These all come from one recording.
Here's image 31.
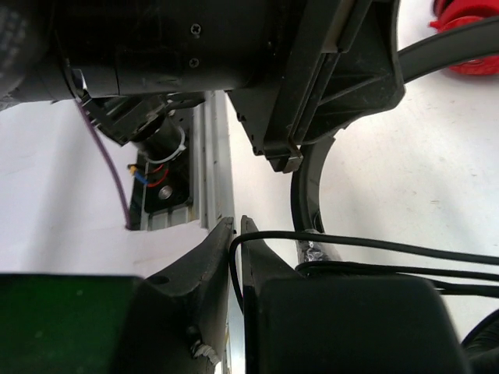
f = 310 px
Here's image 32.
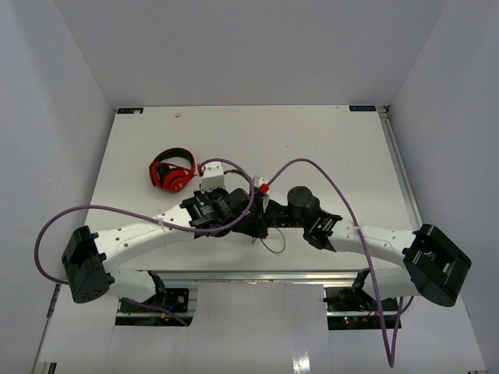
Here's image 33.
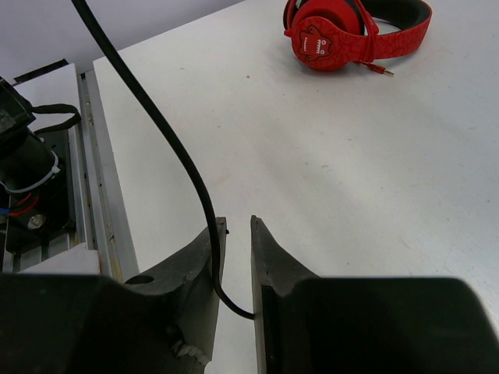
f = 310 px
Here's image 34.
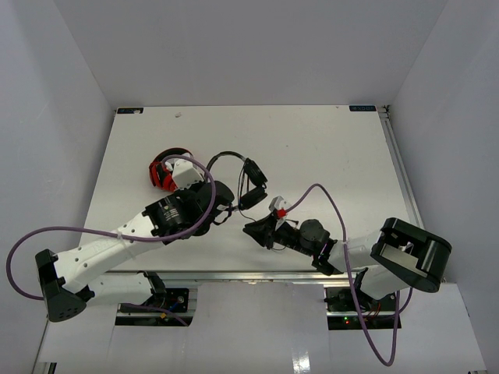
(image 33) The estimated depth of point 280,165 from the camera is 12.6 inches.
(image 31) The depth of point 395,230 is 11.4 inches.
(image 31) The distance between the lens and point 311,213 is 6.2 inches.
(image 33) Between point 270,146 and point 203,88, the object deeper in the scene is point 203,88.
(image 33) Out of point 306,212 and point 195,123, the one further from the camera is point 195,123.
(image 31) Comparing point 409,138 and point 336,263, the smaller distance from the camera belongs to point 336,263.
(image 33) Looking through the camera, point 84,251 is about 11.9 inches away.
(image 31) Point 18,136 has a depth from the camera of 25.7 inches.
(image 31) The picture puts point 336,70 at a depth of 5.1 inches.
